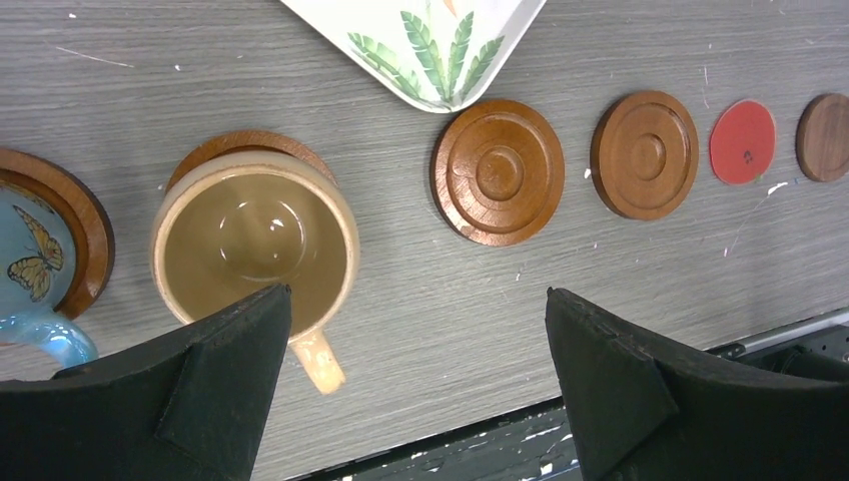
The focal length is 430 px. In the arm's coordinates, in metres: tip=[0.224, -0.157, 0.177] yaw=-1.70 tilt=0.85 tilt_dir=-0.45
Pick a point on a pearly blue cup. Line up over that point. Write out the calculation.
Pearly blue cup: pixel (36, 241)
Going straight down, the gripper lands at: (342, 252)
Error right in the image ≈ -0.153 m
Error up in the image ≈ 0.015 m
Image right, in the arm's axes = (cos(yaw), sin(yaw)) = (cos(-1.70), sin(-1.70)) = (-0.129, -0.992)
Image up, in the arm's axes = (-sin(yaw), cos(yaw)) = (0.992, -0.129)
Move = error right × image right + error up × image up = -0.153 × (-0.129, -0.992) + 0.015 × (0.992, -0.129) = (0.035, 0.150) m
Goal = tip + move = (0.224, -0.157) + (0.035, 0.150) = (0.259, -0.007) m
Length of the move = √(0.035² + 0.150²) = 0.154 m
Lined up before the move (within 0.02 m)? 0.154 ≥ 0.02, so no
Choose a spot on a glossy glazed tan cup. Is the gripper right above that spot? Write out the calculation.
Glossy glazed tan cup: pixel (254, 227)
Going straight down, the gripper lands at: (342, 252)
Error right in the image ≈ -0.057 m
Error up in the image ≈ 0.019 m
Image right, in the arm's axes = (cos(yaw), sin(yaw)) = (cos(-1.70), sin(-1.70)) = (-0.129, -0.992)
Image up, in the arm's axes = (-sin(yaw), cos(yaw)) = (0.992, -0.129)
Move = error right × image right + error up × image up = -0.057 × (-0.129, -0.992) + 0.019 × (0.992, -0.129) = (0.026, 0.054) m
Goal = tip + move = (0.224, -0.157) + (0.026, 0.054) = (0.250, -0.103) m
Length of the move = √(0.026² + 0.054²) = 0.060 m
Lined up (within 0.02 m)? 0.060 ≥ 0.02, so no
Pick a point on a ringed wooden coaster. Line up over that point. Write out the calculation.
Ringed wooden coaster: pixel (644, 155)
Going straight down, the gripper lands at: (342, 252)
Error right in the image ≈ 0.259 m
Error up in the image ≈ 0.075 m
Image right, in the arm's axes = (cos(yaw), sin(yaw)) = (cos(-1.70), sin(-1.70)) = (-0.129, -0.992)
Image up, in the arm's axes = (-sin(yaw), cos(yaw)) = (0.992, -0.129)
Move = error right × image right + error up × image up = 0.259 × (-0.129, -0.992) + 0.075 × (0.992, -0.129) = (0.041, -0.267) m
Goal = tip + move = (0.224, -0.157) + (0.041, -0.267) = (0.265, -0.424) m
Length of the move = √(0.041² + (-0.267)²) = 0.270 m
Lined up before the move (within 0.02 m)? 0.270 ≥ 0.02, so no
